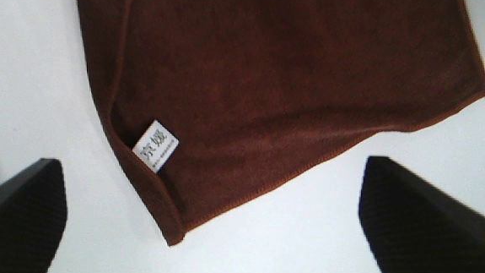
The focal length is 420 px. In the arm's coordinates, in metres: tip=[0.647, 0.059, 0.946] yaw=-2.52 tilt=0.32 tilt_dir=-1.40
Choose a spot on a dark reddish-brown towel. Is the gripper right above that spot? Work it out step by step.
Dark reddish-brown towel: at (283, 28)
Where the gripper would land: (169, 96)
Offset right in the picture ≈ 0.092 m
Offset up in the picture ≈ 0.056 m
Picture right, in the arm's axes = (cos(yaw), sin(yaw)) = (cos(-2.52), sin(-2.52)) = (-0.813, -0.582)
Picture up, in the arm's axes = (-sin(yaw), cos(yaw)) = (0.582, -0.813)
Move = offset right × picture right + offset up × picture up = 0.092 × (-0.813, -0.582) + 0.056 × (0.582, -0.813) = (-0.042, -0.099) m
Goal = tip + move = (0.647, 0.059) + (-0.042, -0.099) = (0.605, -0.040) m
Distance to move = √((-0.042)² + (-0.099)²) = 0.108 m
Lined up (within 0.02 m)? 0.108 ≥ 0.02, so no
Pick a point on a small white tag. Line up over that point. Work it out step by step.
Small white tag: at (156, 146)
Where the gripper would land: (169, 96)
Offset right in the picture ≈ -0.010 m
Offset up in the picture ≈ -0.038 m
Picture right, in the arm's axes = (cos(yaw), sin(yaw)) = (cos(-2.52), sin(-2.52)) = (-0.813, -0.582)
Picture up, in the arm's axes = (-sin(yaw), cos(yaw)) = (0.582, -0.813)
Move = offset right × picture right + offset up × picture up = -0.010 × (-0.813, -0.582) + (-0.038) × (0.582, -0.813) = (-0.014, 0.037) m
Goal = tip + move = (0.647, 0.059) + (-0.014, 0.037) = (0.633, 0.096) m
Distance to move = √((-0.014)² + 0.037²) = 0.040 m
Lined up to begin with (within 0.02 m)? 0.040 ≥ 0.02, so no
